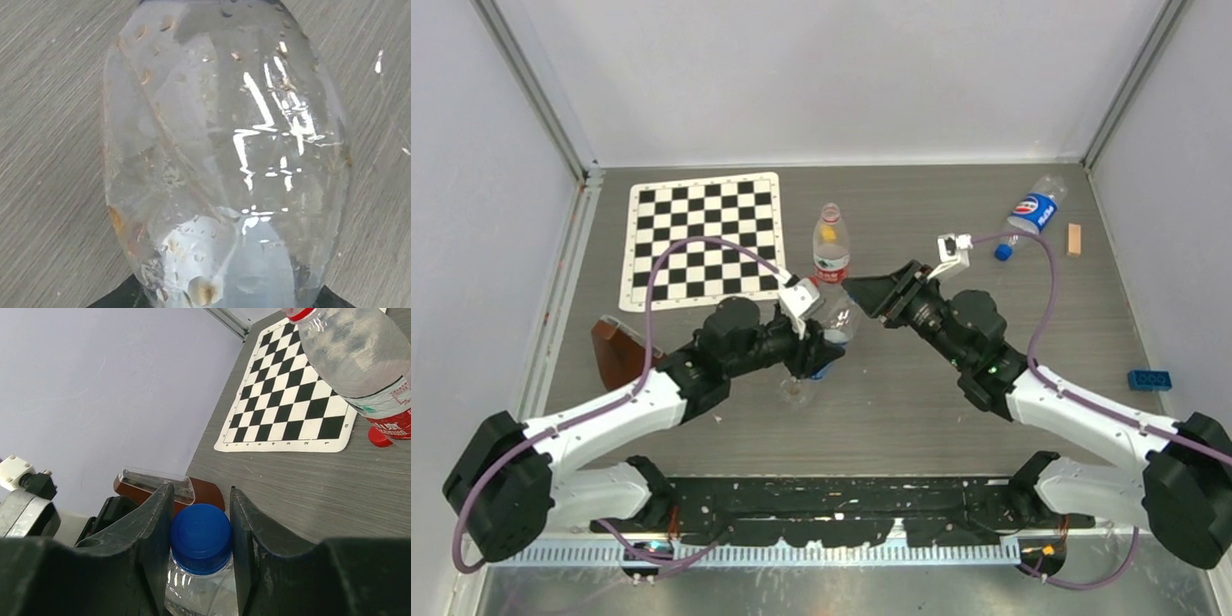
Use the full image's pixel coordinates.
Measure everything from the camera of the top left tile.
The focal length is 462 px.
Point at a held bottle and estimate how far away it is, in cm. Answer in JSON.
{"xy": [222, 164], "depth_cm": 7.9}
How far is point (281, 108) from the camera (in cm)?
8.1
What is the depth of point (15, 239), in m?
0.295
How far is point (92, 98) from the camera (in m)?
0.343
